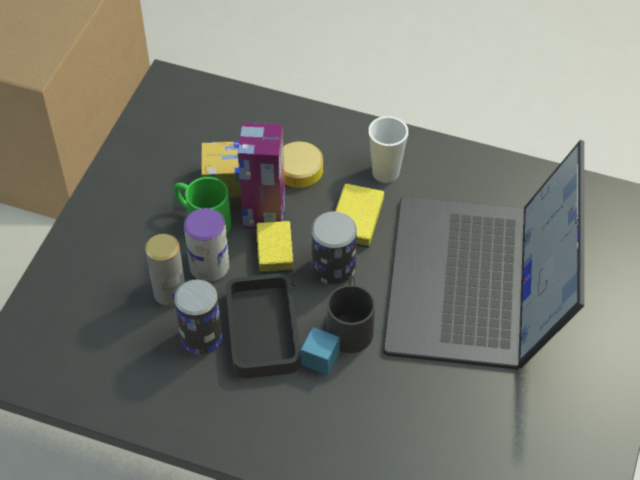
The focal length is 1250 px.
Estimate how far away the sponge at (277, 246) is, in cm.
208.3
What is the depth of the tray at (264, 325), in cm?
198.9
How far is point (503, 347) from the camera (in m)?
2.00
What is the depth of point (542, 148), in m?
3.49
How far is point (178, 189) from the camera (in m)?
2.14
